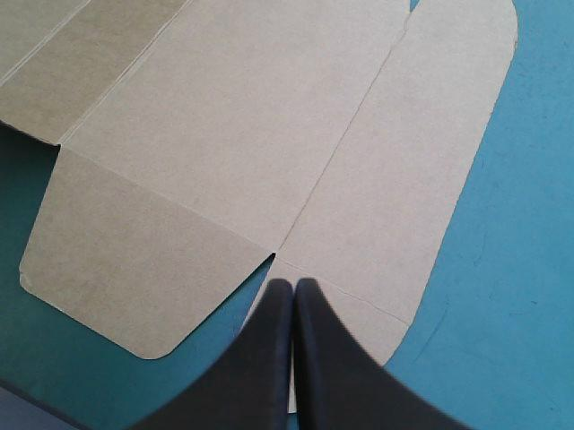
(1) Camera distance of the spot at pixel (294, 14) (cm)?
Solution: It's about 41.4 cm away.
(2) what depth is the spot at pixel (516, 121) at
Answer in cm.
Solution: Close to 36.6 cm.
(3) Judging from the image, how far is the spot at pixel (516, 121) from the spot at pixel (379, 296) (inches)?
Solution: 7.6 in
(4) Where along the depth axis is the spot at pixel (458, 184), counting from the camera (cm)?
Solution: The depth is 33.8 cm.
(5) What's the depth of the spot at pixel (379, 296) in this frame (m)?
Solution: Approximately 0.297 m.
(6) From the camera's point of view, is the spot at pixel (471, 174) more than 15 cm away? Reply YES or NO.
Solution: YES
